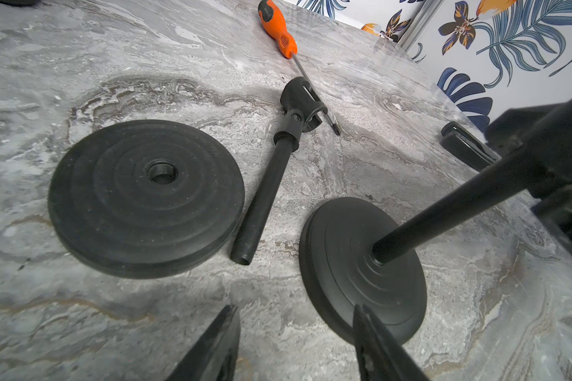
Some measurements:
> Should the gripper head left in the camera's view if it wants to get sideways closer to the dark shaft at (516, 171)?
no
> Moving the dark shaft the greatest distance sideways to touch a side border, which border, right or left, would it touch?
left
